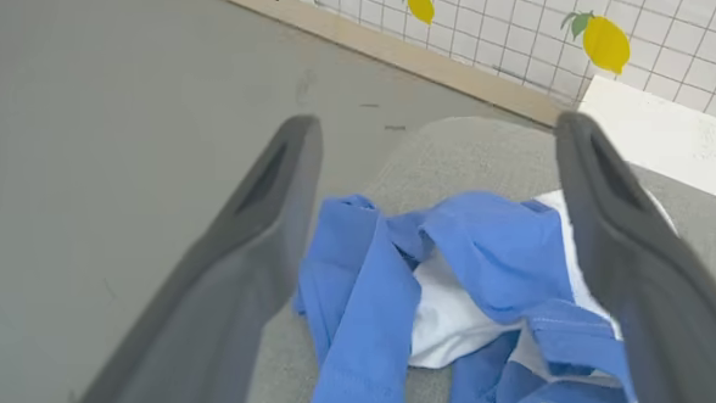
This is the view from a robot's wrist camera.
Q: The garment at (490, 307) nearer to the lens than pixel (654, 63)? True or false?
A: True
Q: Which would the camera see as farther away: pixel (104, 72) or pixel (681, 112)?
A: I'd go with pixel (104, 72).
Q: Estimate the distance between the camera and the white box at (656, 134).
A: Estimated at 848 millimetres.
